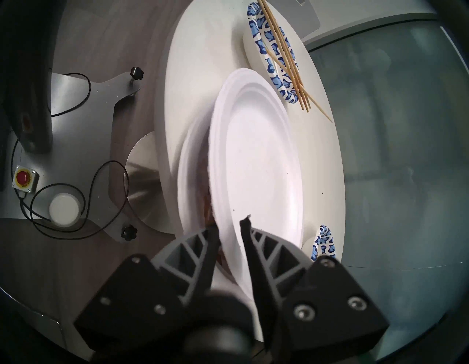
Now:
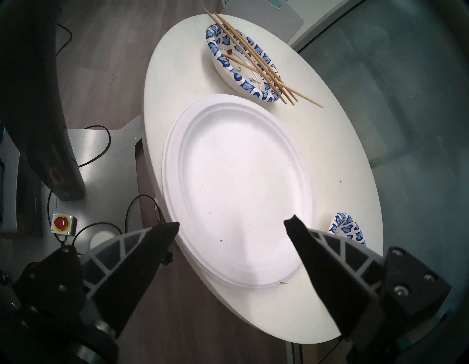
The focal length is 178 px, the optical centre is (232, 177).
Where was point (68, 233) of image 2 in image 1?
[29, 191]
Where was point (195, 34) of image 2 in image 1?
[230, 5]
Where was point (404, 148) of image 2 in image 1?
[379, 173]
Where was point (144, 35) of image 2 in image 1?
out of view
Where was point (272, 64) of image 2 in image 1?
[296, 63]
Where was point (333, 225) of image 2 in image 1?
[318, 236]
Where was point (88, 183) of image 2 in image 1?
[57, 137]
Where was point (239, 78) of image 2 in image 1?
[272, 71]
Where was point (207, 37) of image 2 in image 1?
[249, 14]
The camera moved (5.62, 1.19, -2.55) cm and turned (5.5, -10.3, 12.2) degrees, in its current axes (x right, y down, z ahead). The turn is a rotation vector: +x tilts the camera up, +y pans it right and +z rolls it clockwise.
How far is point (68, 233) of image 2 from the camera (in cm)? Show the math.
Same point in image 1: (29, 191)
Lens distortion: too large to triangulate
Depth ≈ 52.9 cm
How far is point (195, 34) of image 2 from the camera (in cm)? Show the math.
Same point in image 1: (230, 5)
Lens distortion: too large to triangulate
Depth ≈ 31.7 cm
